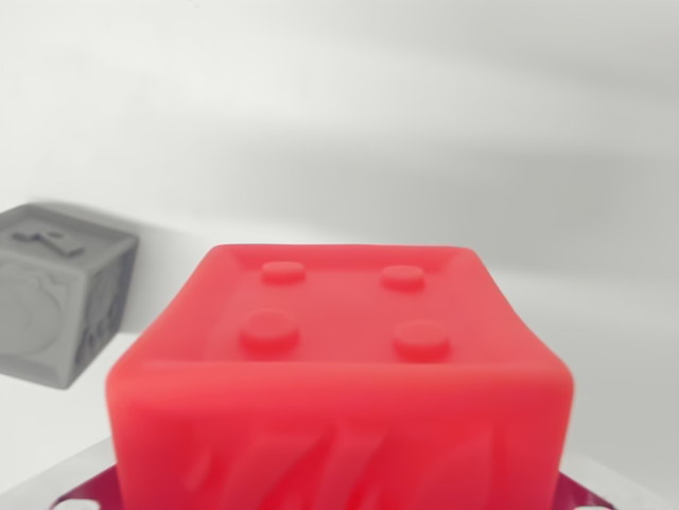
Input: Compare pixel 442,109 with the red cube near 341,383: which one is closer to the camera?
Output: red cube near 341,383
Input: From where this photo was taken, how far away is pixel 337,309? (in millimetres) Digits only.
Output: 81
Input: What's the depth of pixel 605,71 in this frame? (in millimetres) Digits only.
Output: 233
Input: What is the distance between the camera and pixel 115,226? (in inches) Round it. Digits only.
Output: 10
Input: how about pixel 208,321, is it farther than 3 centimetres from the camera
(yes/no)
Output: Yes.
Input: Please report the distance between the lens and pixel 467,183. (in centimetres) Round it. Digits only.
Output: 25
